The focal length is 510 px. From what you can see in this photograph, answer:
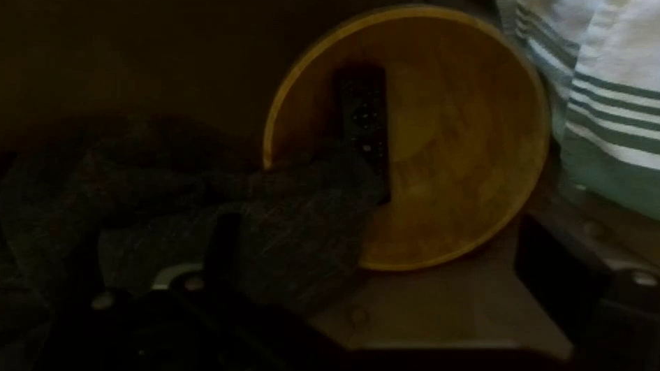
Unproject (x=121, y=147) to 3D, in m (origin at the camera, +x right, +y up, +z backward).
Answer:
(-0.199, 0.037, -0.475)

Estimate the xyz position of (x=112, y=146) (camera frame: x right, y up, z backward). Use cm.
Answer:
(-20.8, 3.7, -47.2)

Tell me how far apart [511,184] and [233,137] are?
0.996 feet

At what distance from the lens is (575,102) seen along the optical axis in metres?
0.425

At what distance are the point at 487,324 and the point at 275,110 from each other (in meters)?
0.275

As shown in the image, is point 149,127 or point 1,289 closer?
point 1,289

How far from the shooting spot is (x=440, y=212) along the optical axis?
0.579 m

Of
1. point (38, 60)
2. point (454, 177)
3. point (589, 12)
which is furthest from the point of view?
point (454, 177)

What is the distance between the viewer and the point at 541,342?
0.450m

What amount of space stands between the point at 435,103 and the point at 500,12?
14.0 centimetres

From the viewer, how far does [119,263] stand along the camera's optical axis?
16.98 inches

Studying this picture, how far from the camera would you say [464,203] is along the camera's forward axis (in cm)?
57.7

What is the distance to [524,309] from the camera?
47.6cm

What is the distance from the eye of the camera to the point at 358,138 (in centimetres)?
56.6

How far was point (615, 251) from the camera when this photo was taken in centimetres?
49.6

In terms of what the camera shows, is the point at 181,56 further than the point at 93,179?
Yes

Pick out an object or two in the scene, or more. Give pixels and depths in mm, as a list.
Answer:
- black remote (364, 110): 565 mm

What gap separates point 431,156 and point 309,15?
219 mm
